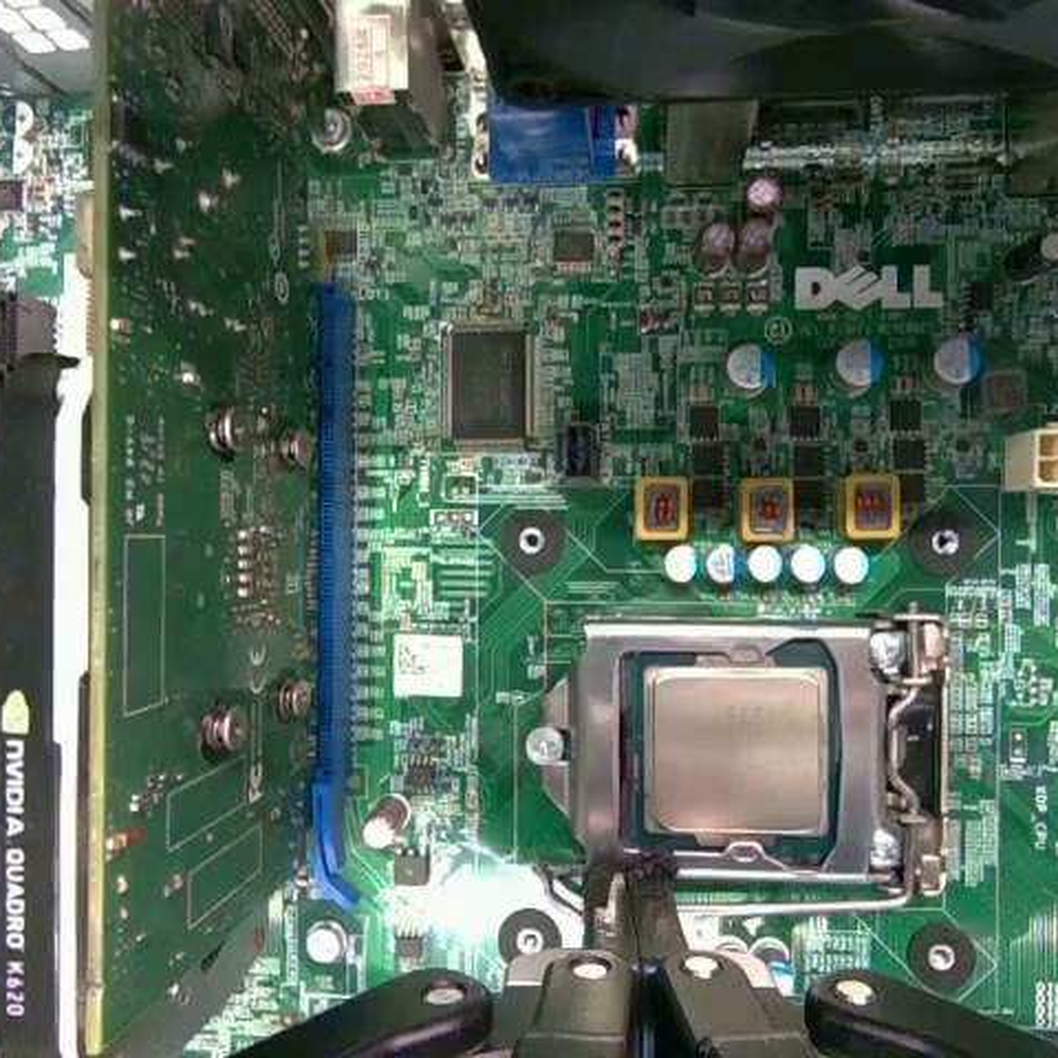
1. Give me the width of the cpu at (741, 752), please.
32mm.
2. depth of the cpu at (741, 752)
155mm.
3. Please tell me the depth of the metal-framed socket at (902, 761) as seen from the camera.
155mm.
4. what depth is the graphics card at (155, 554) at
104mm.
